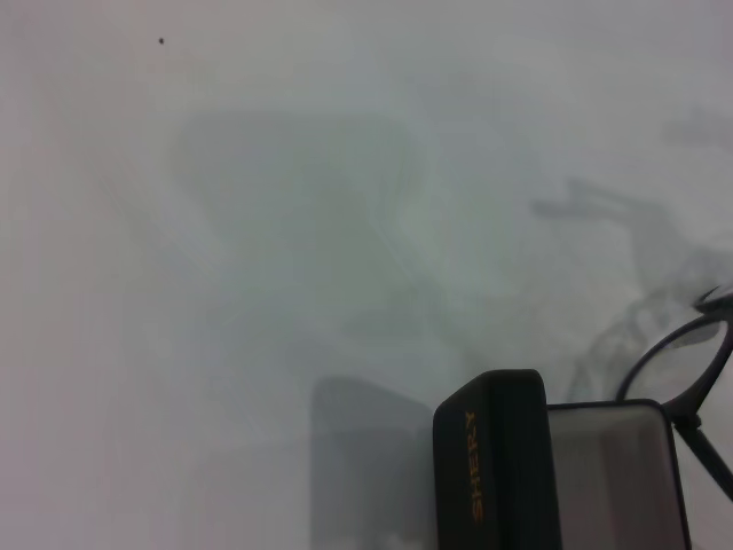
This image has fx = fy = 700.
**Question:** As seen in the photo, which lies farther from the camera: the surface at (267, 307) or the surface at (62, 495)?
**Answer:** The surface at (267, 307)

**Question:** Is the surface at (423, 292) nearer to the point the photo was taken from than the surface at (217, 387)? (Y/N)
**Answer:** N

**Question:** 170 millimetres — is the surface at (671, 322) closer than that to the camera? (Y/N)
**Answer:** N

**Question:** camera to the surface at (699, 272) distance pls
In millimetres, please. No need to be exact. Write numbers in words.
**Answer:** Three hundred fifty millimetres

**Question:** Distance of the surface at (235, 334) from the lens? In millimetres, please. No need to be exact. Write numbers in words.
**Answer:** Two hundred forty-nine millimetres

